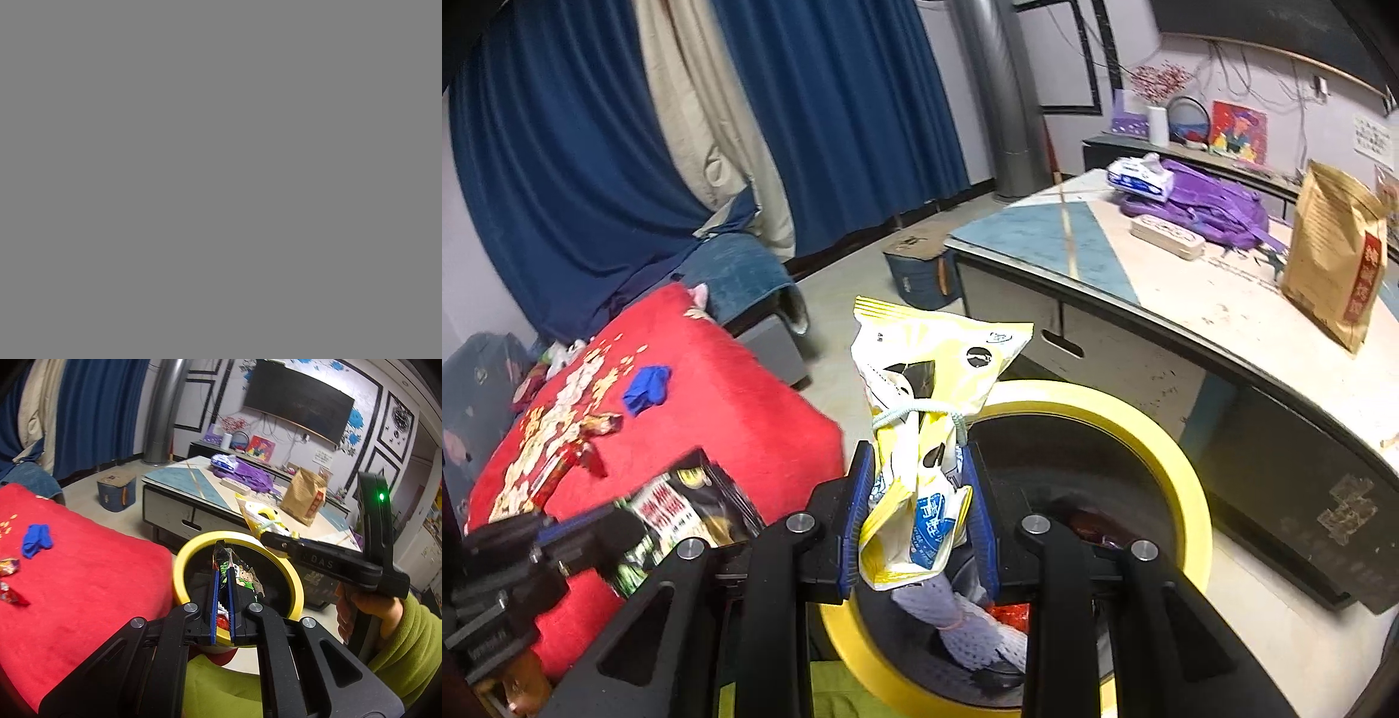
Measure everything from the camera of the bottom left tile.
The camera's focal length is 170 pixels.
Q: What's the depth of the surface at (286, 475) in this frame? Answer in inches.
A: 63.9 in
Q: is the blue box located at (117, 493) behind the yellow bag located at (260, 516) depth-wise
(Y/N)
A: Y
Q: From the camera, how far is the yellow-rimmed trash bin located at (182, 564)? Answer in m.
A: 0.309 m
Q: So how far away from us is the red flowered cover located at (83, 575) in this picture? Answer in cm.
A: 15.3 cm
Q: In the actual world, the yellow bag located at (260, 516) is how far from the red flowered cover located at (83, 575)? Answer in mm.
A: 240 mm
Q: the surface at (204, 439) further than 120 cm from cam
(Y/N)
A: Y
